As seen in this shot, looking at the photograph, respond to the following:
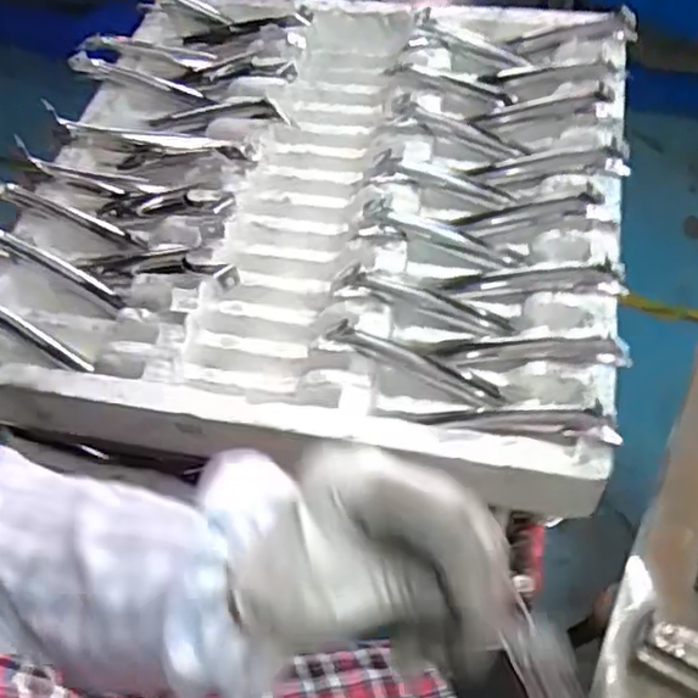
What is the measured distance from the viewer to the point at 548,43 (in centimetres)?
80.0

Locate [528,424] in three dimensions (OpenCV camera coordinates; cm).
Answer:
(13.0, 5.4, 54.6)

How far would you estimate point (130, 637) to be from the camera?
0.354m

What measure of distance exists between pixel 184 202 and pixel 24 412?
231mm

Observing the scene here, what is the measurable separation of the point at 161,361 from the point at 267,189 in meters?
0.219

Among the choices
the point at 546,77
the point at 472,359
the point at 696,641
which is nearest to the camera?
the point at 696,641

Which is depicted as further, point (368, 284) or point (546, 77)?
point (546, 77)

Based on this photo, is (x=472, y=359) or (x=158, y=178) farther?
(x=158, y=178)

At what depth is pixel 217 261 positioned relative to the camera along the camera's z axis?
26.19 inches

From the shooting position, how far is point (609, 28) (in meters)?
0.763

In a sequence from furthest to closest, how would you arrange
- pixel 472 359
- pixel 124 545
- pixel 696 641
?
pixel 472 359
pixel 696 641
pixel 124 545

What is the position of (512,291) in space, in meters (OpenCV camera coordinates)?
(0.138, -0.049, 0.632)

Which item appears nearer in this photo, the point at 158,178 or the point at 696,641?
the point at 696,641

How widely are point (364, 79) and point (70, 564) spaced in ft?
2.023

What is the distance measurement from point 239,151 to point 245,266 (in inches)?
4.73

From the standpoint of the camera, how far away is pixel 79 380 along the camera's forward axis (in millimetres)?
607

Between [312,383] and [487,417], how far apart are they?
0.456 ft

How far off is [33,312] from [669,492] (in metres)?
0.573

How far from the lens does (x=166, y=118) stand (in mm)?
797

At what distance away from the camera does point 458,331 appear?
0.636 m

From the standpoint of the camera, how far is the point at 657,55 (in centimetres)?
173.7

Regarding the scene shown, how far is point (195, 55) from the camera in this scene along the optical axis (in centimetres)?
83.5

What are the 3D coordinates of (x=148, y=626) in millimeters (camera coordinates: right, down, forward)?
(-90, 125, 347)
